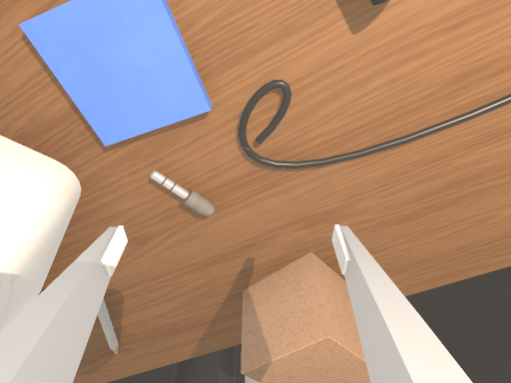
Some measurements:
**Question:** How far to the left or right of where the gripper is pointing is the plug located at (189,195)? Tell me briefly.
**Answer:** 3.5 cm left.

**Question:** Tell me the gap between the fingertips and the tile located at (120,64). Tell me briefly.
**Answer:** Roughly 11.2 cm.

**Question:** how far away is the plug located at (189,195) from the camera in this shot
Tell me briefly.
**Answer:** It's roughly 22.5 cm from the lens.

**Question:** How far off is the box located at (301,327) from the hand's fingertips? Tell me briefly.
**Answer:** 12.6 cm from the fingertips.

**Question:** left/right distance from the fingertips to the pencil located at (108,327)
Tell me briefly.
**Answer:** For the pencil located at (108,327): 14.2 cm left.

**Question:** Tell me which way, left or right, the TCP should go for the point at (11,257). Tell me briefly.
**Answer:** It's left for the point at (11,257).

